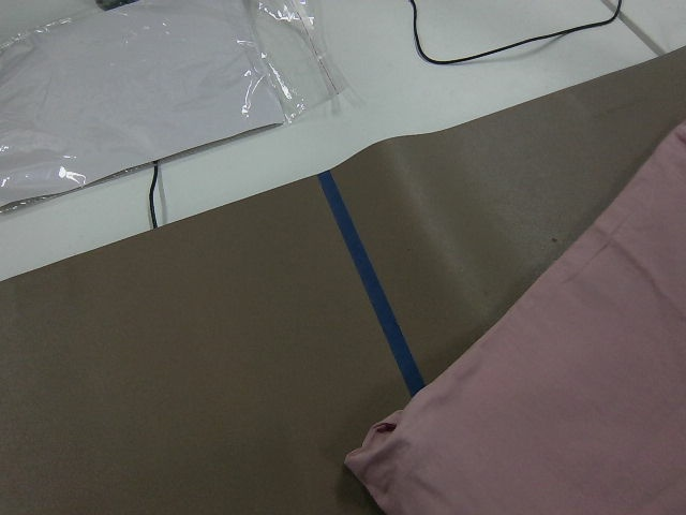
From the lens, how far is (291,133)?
536 mm

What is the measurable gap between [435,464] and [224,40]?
0.552 m

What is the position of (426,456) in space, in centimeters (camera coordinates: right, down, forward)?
(4.4, 10.5, 26.8)

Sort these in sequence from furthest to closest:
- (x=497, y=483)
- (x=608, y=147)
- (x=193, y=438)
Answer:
(x=608, y=147) > (x=193, y=438) > (x=497, y=483)

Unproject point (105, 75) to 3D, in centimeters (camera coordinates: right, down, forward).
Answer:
(-28.8, -22.4, 60.3)

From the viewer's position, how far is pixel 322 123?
0.538 meters

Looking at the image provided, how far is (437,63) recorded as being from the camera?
0.567 m

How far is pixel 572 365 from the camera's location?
0.284 metres

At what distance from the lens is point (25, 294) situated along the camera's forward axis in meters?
0.347

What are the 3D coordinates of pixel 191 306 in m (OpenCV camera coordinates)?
(-0.100, 0.030, 0.328)

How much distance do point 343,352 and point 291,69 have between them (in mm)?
403

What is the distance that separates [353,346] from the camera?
30.3cm

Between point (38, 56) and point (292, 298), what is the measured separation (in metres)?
0.549

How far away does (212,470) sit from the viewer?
27.7 centimetres

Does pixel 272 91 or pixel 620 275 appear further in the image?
pixel 272 91

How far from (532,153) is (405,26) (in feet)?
1.071

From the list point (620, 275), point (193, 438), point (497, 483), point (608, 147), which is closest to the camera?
point (497, 483)

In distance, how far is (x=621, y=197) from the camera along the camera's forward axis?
1.095ft

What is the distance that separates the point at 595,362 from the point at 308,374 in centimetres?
16.5

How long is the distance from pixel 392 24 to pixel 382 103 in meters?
0.134

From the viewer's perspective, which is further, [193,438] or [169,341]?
[169,341]

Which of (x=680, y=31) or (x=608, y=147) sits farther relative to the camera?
(x=680, y=31)

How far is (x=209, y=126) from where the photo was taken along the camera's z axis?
0.549 meters
